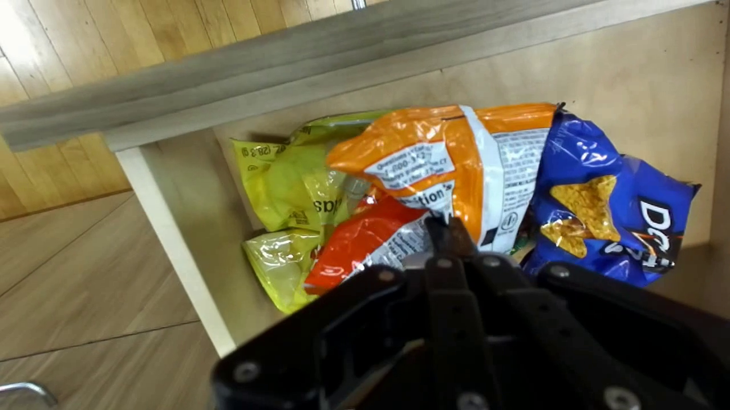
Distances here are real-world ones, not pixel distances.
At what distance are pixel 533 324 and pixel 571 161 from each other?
0.169 meters

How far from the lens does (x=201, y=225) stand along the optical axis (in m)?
0.251

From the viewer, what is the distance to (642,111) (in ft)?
0.909

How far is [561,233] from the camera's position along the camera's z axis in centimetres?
22.1

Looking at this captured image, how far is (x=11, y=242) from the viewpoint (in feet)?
2.769

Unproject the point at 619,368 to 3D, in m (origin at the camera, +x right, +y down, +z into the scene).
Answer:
(0.047, 0.031, 0.078)

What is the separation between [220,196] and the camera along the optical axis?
281mm

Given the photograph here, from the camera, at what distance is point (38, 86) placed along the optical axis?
1.021m

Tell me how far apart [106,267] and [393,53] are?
1.949 ft

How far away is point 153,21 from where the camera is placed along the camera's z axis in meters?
0.947

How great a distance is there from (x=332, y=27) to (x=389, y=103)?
0.396 feet

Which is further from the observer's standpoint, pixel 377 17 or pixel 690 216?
pixel 690 216

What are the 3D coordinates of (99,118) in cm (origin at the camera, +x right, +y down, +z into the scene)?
(-11.2, -3.6, 17.4)

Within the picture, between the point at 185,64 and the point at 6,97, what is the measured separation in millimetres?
1216

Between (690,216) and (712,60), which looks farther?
(690,216)

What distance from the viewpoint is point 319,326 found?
0.327ft

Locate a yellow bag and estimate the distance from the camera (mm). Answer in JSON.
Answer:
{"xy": [286, 176], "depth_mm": 263}

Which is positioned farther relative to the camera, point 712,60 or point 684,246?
point 684,246
